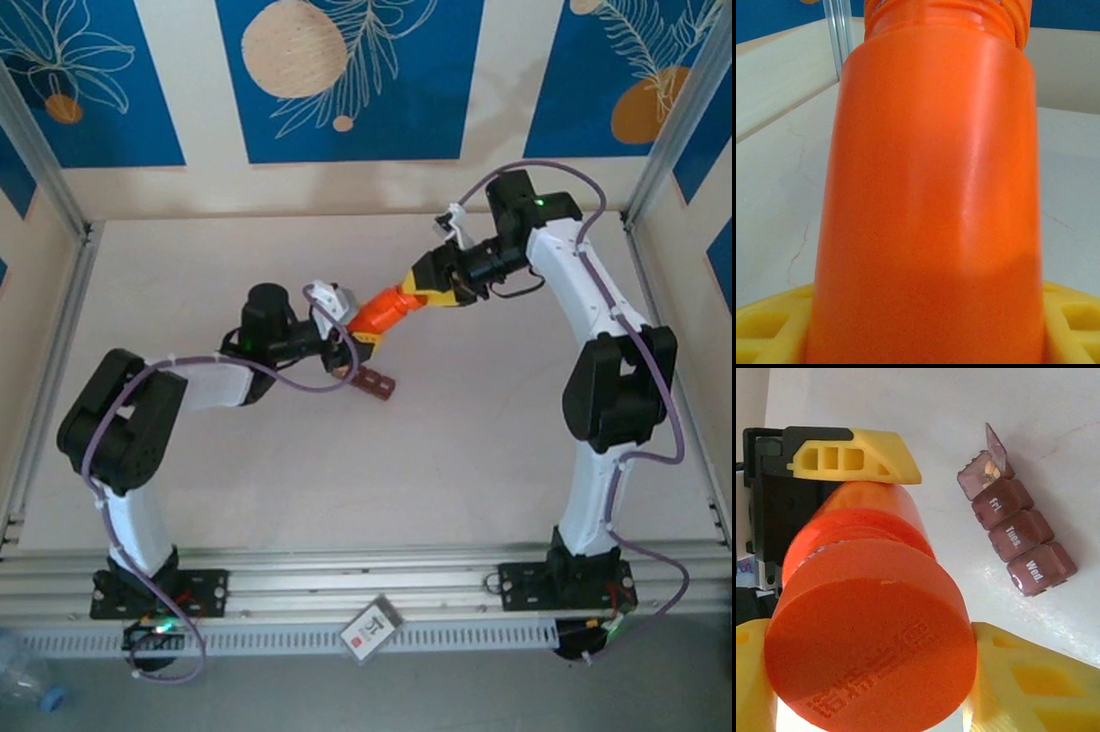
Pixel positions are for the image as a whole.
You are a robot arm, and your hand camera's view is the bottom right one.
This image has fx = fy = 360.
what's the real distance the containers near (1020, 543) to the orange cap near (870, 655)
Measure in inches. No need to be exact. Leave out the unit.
9
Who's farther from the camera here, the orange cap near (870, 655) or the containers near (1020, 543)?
containers
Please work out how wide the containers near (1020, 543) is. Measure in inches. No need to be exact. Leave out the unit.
1
